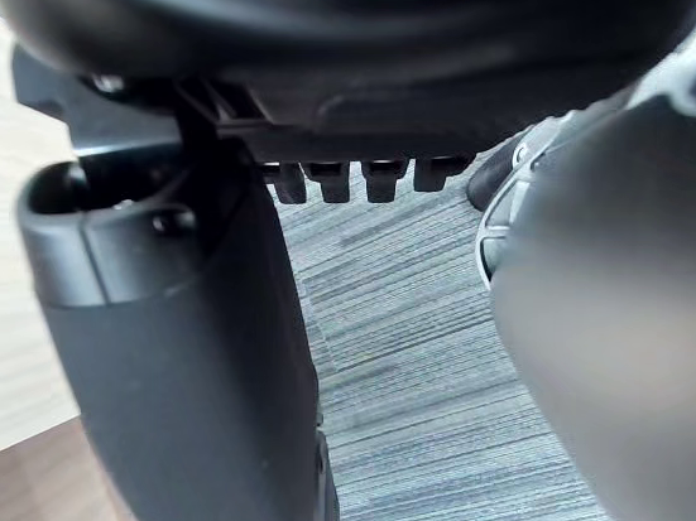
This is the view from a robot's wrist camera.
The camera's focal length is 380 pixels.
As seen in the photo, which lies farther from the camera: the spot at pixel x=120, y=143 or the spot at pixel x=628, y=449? spot at pixel x=628, y=449
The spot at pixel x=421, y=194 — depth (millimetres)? 594
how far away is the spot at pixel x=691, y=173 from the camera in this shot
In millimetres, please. 115
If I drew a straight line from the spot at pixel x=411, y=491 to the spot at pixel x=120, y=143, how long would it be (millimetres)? 696
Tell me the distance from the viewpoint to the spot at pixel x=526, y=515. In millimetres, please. 577
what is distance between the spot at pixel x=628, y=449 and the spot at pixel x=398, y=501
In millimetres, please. 607
